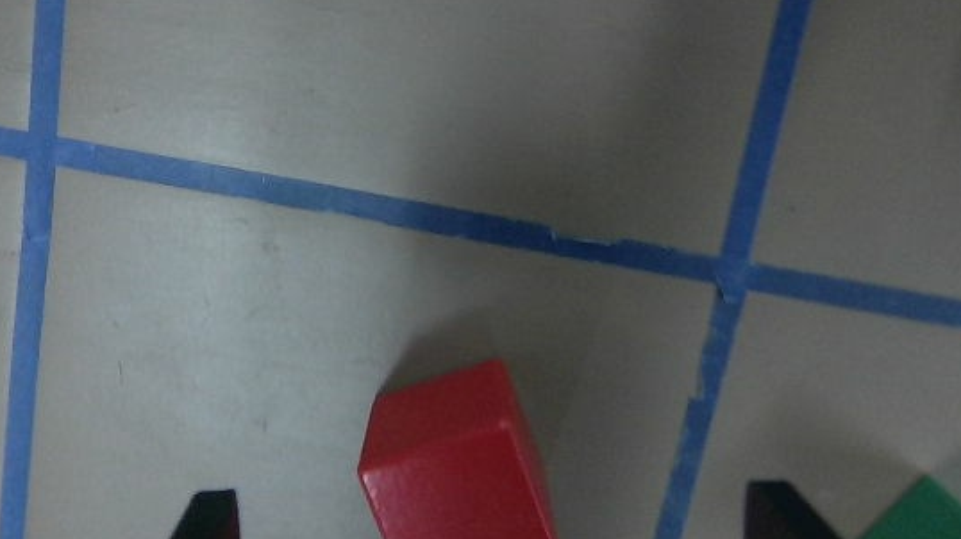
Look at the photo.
> Estimate the straight-line distance from the gripper tips to the red block. I need it in cm. Tell me briefly.
8.1 cm in a straight line.
